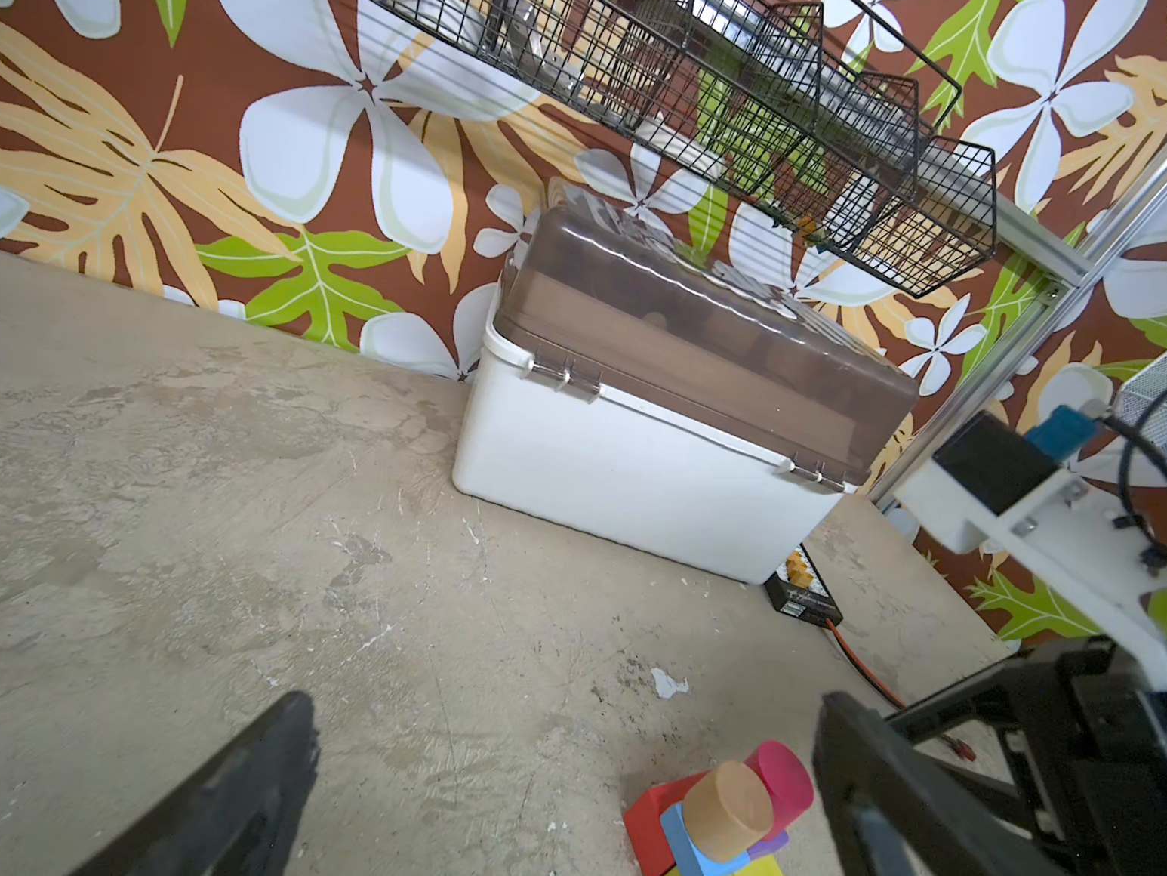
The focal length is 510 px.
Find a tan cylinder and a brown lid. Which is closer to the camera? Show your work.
Tan cylinder: at (727, 804), depth ≈ 22.0 cm
Brown lid: at (697, 338), depth ≈ 35.3 cm
Comparison: 22.0 < 35.3
Closer to the camera: tan cylinder
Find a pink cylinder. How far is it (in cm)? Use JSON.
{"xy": [772, 763], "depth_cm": 24.6}
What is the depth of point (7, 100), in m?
0.394
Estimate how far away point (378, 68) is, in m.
0.429
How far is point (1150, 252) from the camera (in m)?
0.634
